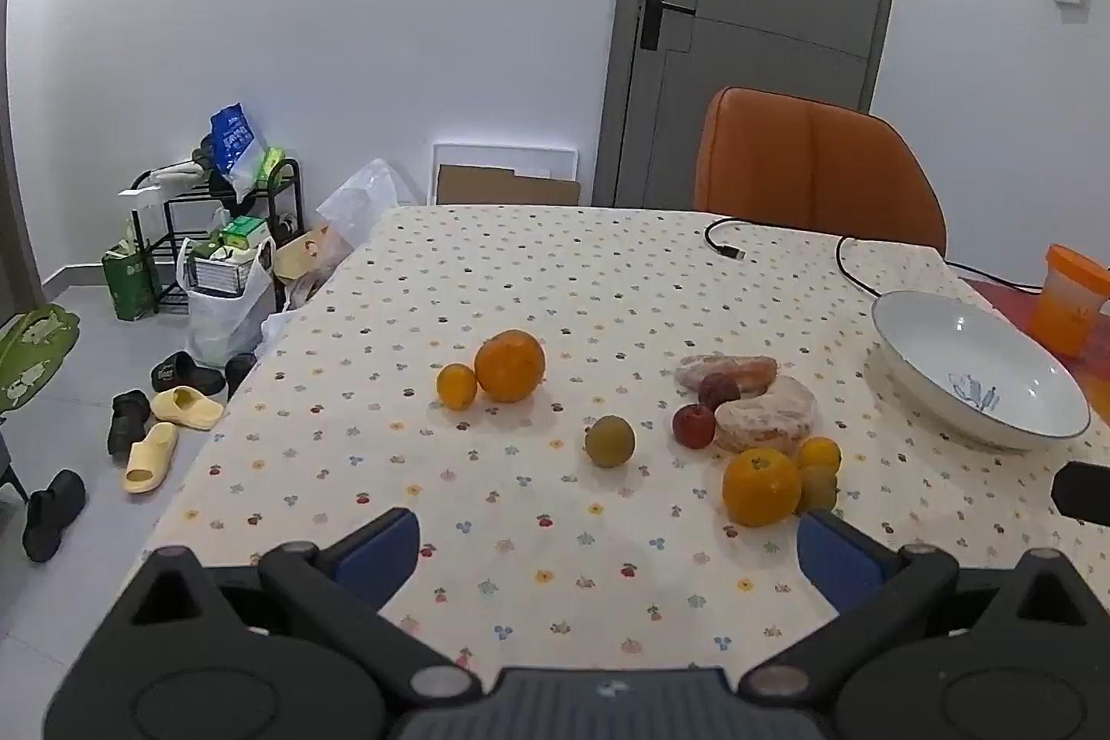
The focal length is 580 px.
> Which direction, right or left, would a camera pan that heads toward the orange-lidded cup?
right
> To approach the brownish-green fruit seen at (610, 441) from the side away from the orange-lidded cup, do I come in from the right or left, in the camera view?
left
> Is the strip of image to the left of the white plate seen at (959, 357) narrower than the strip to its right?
no
